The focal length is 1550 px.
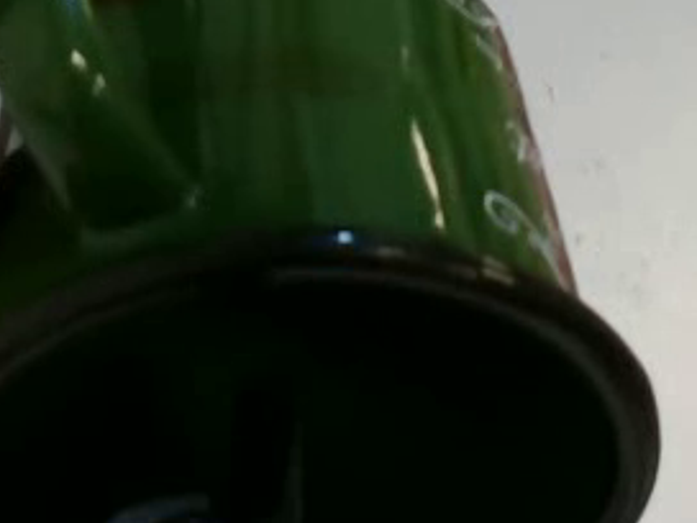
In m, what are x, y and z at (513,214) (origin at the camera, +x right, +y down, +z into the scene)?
(0.018, -0.005, 0.173)

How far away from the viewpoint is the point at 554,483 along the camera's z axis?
0.20 metres

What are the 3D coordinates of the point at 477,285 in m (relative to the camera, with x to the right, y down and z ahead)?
(0.013, 0.003, 0.160)

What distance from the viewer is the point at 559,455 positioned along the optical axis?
0.649 feet

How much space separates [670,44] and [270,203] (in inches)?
16.45

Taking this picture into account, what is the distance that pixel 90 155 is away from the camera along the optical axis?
0.519ft

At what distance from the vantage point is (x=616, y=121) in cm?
53.0

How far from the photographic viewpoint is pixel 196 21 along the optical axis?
177 millimetres

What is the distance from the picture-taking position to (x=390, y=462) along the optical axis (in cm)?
21.6

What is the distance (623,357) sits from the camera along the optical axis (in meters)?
0.17

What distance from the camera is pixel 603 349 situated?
0.561 ft

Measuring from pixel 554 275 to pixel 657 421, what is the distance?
0.082ft

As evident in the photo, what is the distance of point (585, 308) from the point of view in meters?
0.17

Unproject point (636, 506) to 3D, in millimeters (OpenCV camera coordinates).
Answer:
(35, 30, 192)
